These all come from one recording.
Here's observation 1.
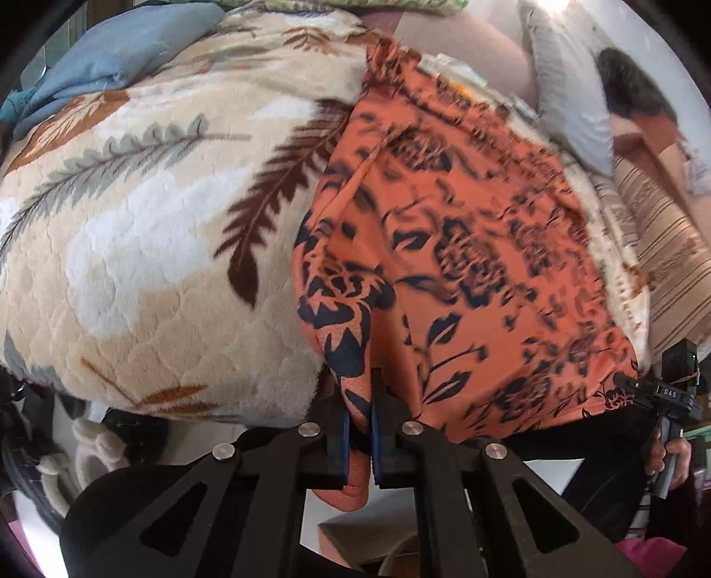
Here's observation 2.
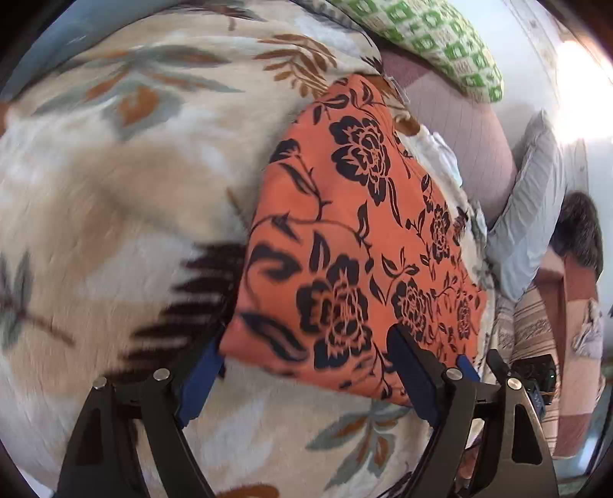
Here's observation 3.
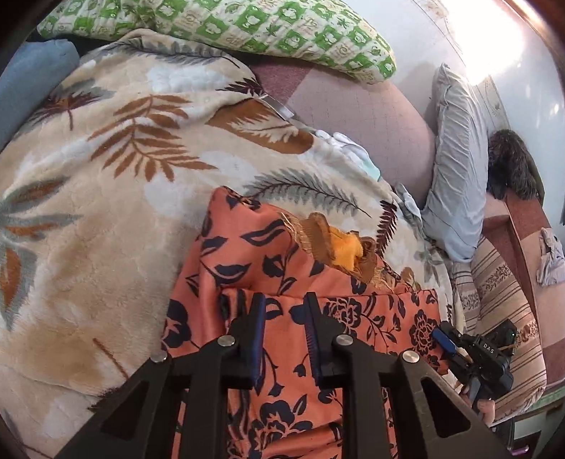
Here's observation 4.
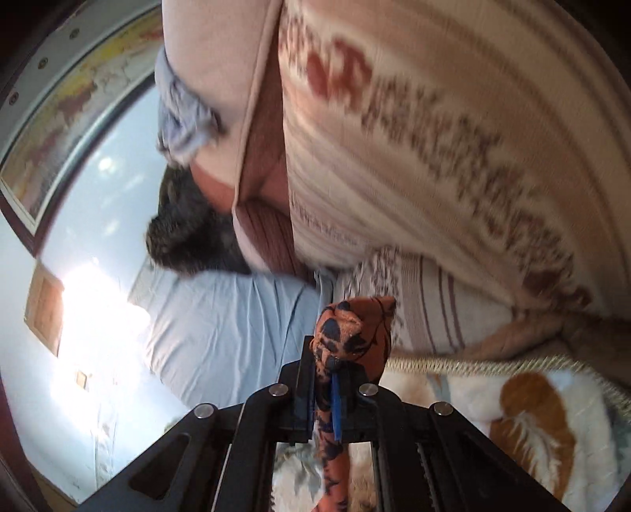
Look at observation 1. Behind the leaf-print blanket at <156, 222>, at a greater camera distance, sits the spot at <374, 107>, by 0.074 m.
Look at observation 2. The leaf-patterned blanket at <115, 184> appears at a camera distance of 0.089 m.
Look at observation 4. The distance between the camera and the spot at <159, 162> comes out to 0.693 m.
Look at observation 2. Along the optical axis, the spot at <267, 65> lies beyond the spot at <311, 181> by 0.028 m.
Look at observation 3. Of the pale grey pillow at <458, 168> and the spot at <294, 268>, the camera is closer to the spot at <294, 268>.
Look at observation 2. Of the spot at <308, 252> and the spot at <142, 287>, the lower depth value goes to the spot at <142, 287>.
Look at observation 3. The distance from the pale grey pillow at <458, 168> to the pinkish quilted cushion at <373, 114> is 0.267 m.
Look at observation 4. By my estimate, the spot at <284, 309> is 0.435 m from the camera.
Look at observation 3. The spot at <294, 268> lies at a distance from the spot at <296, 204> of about 0.108 m.
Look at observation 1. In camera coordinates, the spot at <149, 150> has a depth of 0.129 m.
